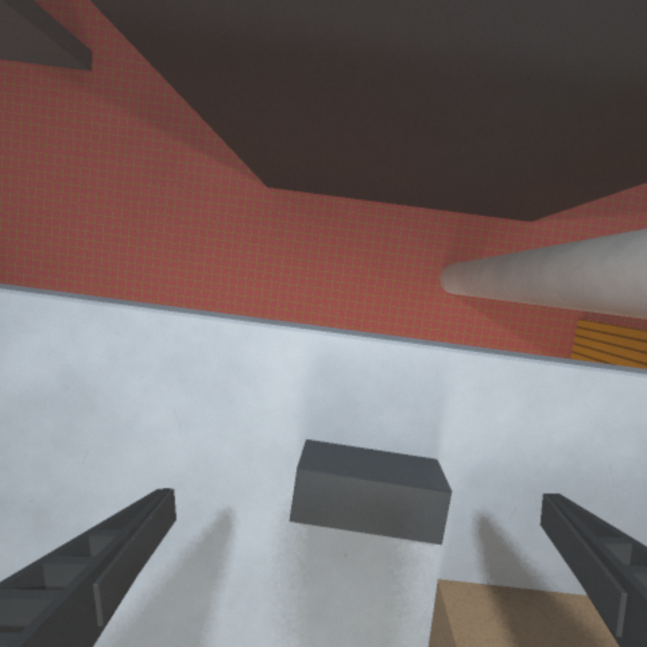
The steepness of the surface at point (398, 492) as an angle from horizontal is 1 degree.
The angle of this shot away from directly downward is 8 degrees.
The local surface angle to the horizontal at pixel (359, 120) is 90 degrees.
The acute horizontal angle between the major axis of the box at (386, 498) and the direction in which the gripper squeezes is 9 degrees.
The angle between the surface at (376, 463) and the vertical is 0 degrees.
